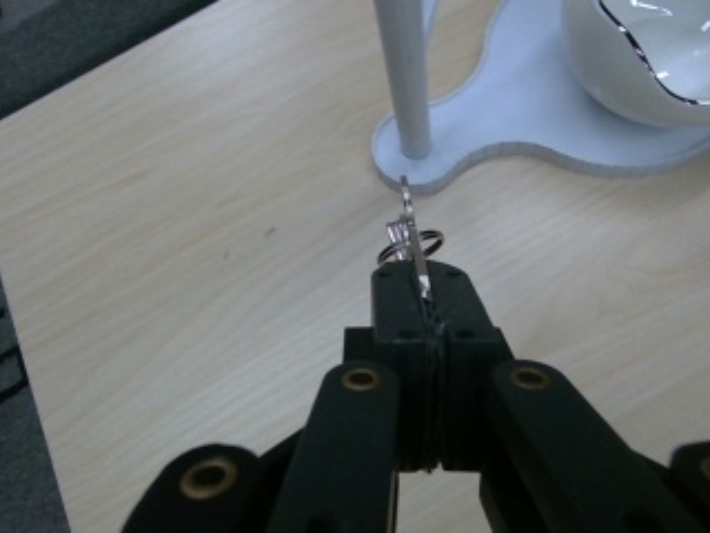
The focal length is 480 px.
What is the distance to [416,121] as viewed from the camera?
27.3cm

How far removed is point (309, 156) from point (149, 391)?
0.187 m

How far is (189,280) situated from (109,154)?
5.08 inches

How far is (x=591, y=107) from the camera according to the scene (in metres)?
0.301

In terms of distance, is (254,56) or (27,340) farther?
(254,56)

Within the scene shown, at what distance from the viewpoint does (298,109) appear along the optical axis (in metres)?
0.353

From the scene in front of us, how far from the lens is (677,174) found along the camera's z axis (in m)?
0.293

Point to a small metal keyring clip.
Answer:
(409, 236)

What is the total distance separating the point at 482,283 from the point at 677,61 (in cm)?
18.9

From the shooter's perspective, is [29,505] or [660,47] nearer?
[660,47]

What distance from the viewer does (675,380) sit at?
26.0 cm

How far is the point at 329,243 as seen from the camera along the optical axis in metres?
0.318

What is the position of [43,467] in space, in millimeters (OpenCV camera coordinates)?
(-635, 410, 999)

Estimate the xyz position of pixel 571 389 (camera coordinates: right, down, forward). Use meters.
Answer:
(0.031, 0.017, 0.067)

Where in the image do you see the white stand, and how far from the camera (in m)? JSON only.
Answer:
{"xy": [529, 112], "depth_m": 0.307}

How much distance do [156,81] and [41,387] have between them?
0.785 ft

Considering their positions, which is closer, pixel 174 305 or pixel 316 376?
pixel 316 376

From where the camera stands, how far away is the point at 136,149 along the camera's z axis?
0.368 m

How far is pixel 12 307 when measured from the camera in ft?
1.134
